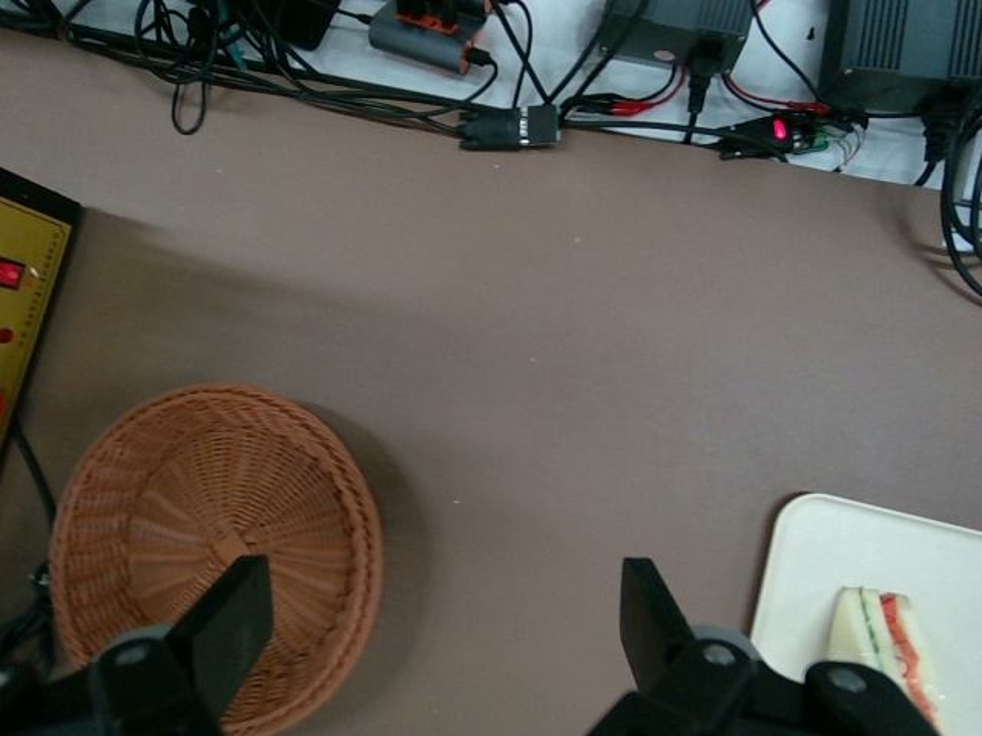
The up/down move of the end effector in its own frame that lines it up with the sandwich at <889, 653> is 19.7 centimetres down.
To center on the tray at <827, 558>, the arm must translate right.
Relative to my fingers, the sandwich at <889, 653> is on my right.
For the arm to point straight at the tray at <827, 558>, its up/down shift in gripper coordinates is 14.8 centimetres down.
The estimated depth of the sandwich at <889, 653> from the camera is 43.8 centimetres.
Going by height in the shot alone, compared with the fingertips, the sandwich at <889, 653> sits lower.
